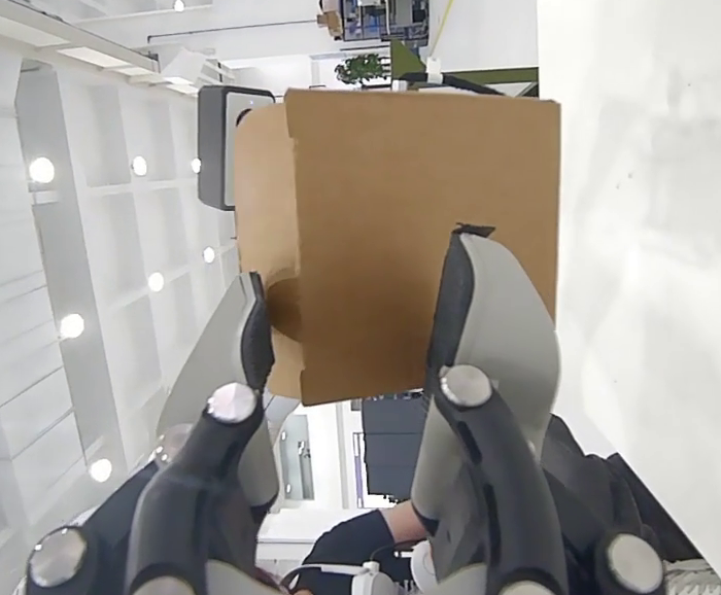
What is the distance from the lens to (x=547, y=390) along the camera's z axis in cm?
9.8

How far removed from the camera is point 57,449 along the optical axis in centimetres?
403.8

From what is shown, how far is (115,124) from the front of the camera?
4.697m

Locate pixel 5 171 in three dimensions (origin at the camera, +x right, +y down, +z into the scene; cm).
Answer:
(-273.0, -95.5, 363.8)

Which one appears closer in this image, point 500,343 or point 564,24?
point 500,343

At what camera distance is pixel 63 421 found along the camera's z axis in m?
4.102

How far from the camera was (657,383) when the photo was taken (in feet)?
1.212

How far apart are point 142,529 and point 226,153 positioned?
22.4cm

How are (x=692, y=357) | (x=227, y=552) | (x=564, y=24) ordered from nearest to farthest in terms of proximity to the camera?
(x=227, y=552) < (x=692, y=357) < (x=564, y=24)

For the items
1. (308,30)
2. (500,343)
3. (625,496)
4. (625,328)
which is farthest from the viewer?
(308,30)

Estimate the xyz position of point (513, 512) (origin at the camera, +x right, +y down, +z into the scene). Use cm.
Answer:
(2.1, 3.1, 7.0)

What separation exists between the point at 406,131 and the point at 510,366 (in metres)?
0.063

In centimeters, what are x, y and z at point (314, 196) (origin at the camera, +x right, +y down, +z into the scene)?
(-1.2, -2.4, 11.9)

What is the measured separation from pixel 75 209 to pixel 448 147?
4.795 m

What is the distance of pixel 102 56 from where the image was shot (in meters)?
3.971

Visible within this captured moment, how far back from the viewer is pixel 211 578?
2.55 inches

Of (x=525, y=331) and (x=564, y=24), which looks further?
(x=564, y=24)

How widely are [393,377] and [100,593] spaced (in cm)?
8.1

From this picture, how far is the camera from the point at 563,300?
0.560 metres

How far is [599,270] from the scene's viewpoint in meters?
0.455

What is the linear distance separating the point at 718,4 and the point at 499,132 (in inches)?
9.50

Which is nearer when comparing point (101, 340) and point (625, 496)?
point (625, 496)

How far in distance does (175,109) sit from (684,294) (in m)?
6.061
